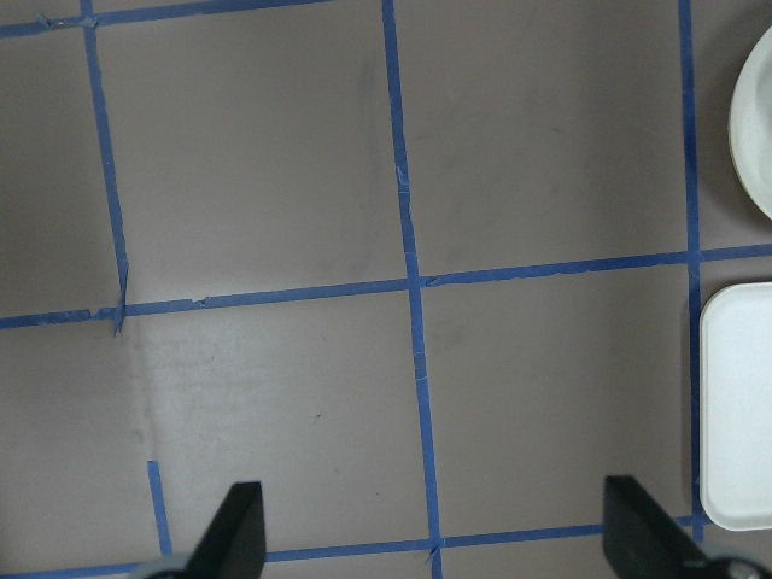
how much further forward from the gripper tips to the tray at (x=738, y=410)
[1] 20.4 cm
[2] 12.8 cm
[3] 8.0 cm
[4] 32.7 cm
[4]
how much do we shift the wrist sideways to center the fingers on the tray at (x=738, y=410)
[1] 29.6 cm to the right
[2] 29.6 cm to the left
[1]
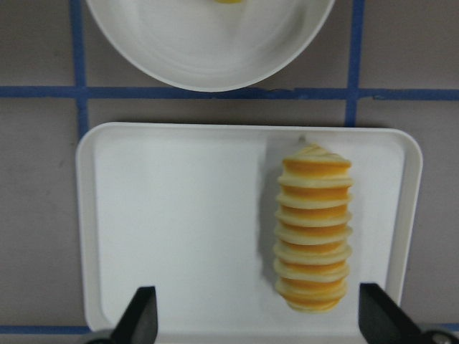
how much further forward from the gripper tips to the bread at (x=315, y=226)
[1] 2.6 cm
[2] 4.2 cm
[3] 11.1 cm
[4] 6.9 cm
[3]
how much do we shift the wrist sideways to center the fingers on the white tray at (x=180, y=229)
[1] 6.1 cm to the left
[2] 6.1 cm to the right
[1]
